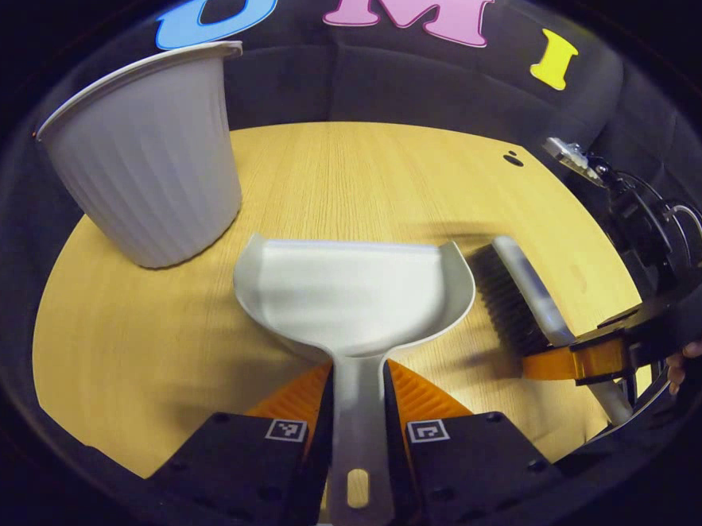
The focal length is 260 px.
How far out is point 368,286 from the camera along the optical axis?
18.9 cm

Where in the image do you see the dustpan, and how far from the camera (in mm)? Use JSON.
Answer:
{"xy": [351, 291], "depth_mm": 186}

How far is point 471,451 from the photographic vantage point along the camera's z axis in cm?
4.9

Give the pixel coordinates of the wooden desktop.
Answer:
(366, 176)

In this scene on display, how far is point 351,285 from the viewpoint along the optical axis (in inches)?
7.43

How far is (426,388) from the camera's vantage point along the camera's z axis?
0.326 feet

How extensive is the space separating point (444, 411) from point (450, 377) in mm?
88

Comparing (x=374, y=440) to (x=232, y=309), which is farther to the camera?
(x=232, y=309)

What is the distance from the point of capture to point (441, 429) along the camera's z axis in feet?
0.207

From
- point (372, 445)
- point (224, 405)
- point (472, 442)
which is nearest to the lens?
point (472, 442)

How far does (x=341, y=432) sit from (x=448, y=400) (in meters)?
0.051

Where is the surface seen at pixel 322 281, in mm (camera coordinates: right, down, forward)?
(-21, 16, 189)

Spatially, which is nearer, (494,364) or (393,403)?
(393,403)

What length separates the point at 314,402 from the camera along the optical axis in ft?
0.299

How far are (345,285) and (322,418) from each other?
118mm

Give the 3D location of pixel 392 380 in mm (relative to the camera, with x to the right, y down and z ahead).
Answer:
(20, 64, 109)

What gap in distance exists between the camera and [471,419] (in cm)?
6.5

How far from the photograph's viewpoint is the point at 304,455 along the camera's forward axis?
0.178ft

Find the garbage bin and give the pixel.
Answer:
(147,156)

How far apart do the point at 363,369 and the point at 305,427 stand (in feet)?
0.183
